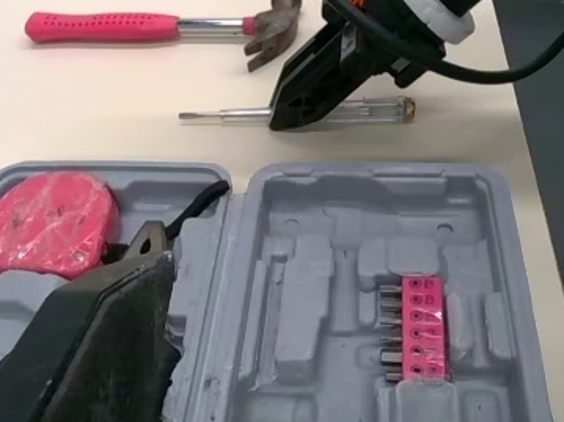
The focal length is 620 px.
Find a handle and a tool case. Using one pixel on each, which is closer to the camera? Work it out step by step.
Handle: at (120, 25), depth ≈ 39.3 cm
Tool case: at (288, 418), depth ≈ 22.3 cm
Depths: 22.3 < 39.3
Closer: tool case
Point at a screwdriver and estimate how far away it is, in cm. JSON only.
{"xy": [368, 109], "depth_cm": 34.3}
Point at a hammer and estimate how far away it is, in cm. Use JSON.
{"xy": [269, 30], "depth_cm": 38.1}
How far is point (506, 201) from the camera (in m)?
0.274
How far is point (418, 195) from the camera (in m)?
0.287
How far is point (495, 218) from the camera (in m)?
0.269
